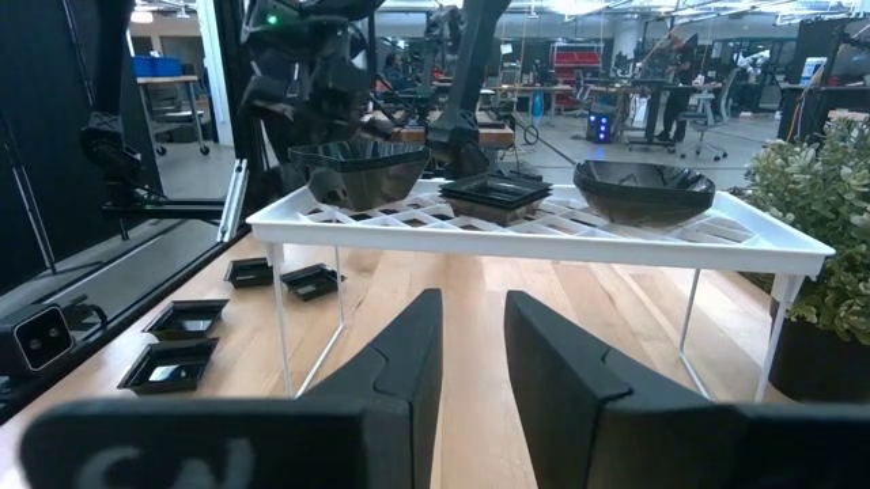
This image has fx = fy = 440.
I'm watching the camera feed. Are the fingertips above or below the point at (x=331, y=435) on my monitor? In the image, the fingertips are above the point at (x=331, y=435).
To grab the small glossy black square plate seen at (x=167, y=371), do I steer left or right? Left, as far as I can tell.
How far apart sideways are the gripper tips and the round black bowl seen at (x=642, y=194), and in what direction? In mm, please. It comes to 123mm to the right.
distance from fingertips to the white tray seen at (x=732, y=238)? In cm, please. The white tray seen at (x=732, y=238) is 25.3cm away.
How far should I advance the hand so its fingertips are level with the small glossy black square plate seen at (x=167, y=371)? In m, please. I'd say 0.210m.
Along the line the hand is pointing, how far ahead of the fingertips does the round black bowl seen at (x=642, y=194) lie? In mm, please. That'd be 183mm.
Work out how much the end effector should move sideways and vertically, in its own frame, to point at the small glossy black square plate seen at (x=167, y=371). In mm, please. Go 235mm to the left and 171mm down.
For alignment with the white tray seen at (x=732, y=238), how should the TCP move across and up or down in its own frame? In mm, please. It's 181mm to the right and 39mm down.
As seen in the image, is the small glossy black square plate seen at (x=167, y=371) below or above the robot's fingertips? The small glossy black square plate seen at (x=167, y=371) appears below the robot's fingertips in the image.
